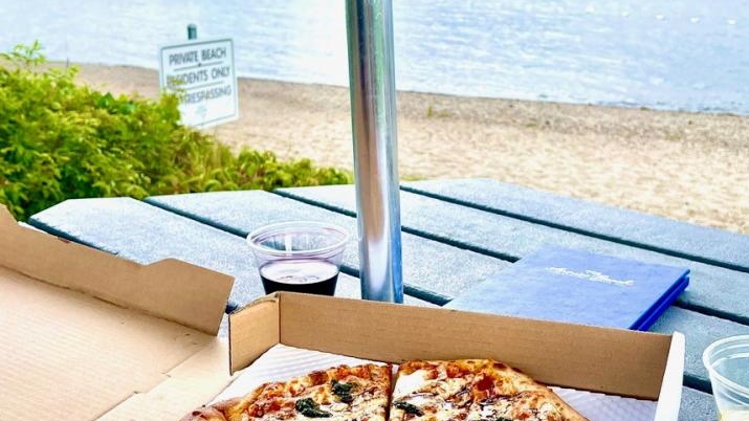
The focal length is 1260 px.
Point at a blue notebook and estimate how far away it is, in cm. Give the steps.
Location: (580, 289)
Edges: (448, 305), (685, 287)
Size in pixels = sqrt((685 - 448)^2 + (305 - 287)^2) = 238 px
Real size ≈ 18.4 cm
Depth = focal length * real size / size in pixels = 1260 * 18.4 / 238 = 97.4 cm
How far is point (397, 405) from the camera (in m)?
0.789
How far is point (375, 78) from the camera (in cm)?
84.8
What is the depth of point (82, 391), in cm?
85.4
